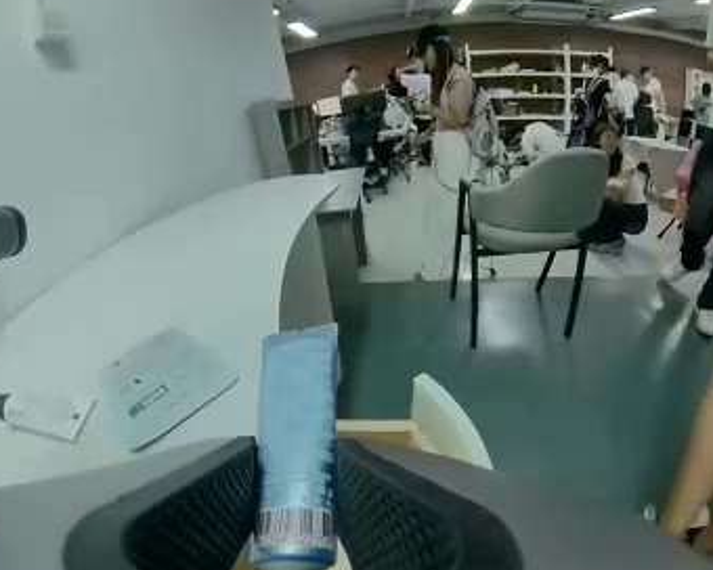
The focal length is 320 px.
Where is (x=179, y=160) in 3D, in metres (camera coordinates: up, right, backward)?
(0.435, -0.596, -0.939)

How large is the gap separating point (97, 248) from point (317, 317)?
25.21 inches

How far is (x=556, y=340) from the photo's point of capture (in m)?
1.272

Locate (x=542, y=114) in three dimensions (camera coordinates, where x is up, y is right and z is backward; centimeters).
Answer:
(276.4, 314.9, -468.0)

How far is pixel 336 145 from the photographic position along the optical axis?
378.1 centimetres

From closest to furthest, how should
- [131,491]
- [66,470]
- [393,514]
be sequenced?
[131,491] < [393,514] < [66,470]

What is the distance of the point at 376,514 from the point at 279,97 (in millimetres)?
2255

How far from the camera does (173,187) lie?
912 mm

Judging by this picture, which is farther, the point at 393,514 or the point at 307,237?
the point at 307,237

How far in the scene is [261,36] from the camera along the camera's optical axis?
5.175 feet

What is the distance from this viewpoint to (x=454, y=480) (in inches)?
3.02

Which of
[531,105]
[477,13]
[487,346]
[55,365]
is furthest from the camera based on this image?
[531,105]

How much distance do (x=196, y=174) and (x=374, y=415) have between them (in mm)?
1070

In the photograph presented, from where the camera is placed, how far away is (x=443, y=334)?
138.3 centimetres

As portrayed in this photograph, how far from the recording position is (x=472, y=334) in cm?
128.9

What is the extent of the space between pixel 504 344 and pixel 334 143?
325.9 centimetres

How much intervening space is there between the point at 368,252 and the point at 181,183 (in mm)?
1663

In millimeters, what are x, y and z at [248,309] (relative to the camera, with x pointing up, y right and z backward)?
(-30, -131, -373)

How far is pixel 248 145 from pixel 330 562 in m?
1.650

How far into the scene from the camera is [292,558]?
83 millimetres

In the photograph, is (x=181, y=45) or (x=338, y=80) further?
(x=338, y=80)

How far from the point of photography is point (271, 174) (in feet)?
5.261
